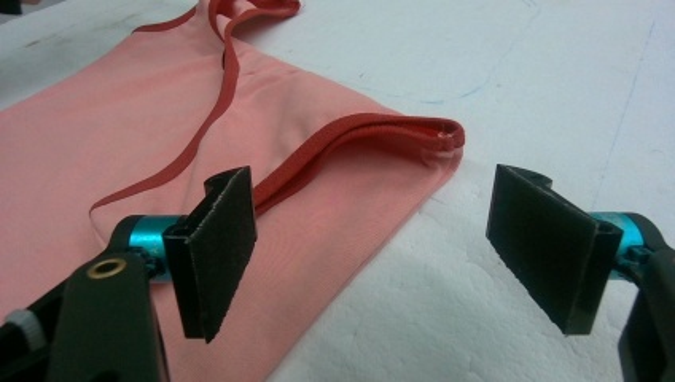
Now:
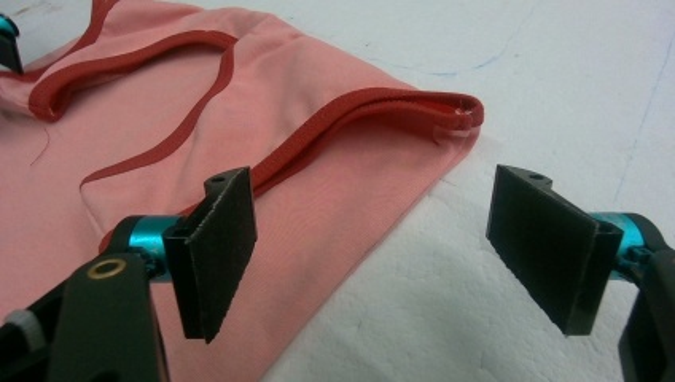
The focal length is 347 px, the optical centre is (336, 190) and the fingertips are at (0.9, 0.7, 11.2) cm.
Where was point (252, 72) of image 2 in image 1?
[250, 102]
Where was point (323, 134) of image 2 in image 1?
[318, 156]
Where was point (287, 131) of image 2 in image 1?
[283, 155]
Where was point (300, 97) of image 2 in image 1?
[295, 124]
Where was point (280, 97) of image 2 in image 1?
[276, 124]
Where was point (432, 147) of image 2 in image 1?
[421, 168]
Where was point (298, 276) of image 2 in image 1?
[297, 287]
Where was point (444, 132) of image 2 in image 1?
[431, 154]
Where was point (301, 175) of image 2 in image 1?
[298, 196]
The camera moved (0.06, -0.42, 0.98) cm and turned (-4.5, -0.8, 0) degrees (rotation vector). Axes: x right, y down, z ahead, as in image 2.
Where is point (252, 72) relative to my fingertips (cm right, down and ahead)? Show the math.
Match in image 1: (250, 102)
Lens distortion: small
Corrected for the turn = (250, 102) rotated by (4.5, 0.8, 0) degrees = (253, 73)
Parallax in x = 253 - 252 = 1 px, too small to triangulate
Depth ~ 19.6 cm
Right of the camera = (x - centre x) * depth / focal length = (252 - 336) * 19.6 / 347 = -4.7 cm
Down from the camera = (y - centre y) * depth / focal length = (72 - 190) * 19.6 / 347 = -6.7 cm
Offset = (right, down, depth) - fingertips = (-4.7, -6.7, 19.6) - (0.9, 0.7, 11.2) = (-5.6, -7.4, 8.4) cm
Between the fingers? no
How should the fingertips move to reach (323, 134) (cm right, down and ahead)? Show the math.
Match in image 1: (318, 156)
Lens distortion: small
Corrected for the turn = (318, 156) rotated by (4.5, 0.8, 0) degrees = (323, 128)
Parallax in y = 128 - 134 = -6 px, too small to triangulate
Depth ~ 15.1 cm
Right of the camera = (x - centre x) * depth / focal length = (323 - 336) * 15.1 / 347 = -0.6 cm
Down from the camera = (y - centre y) * depth / focal length = (134 - 190) * 15.1 / 347 = -2.4 cm
Offset = (right, down, depth) - fingertips = (-0.6, -2.4, 15.1) - (0.9, 0.7, 11.2) = (-1.5, -3.1, 3.9) cm
Between the fingers? no
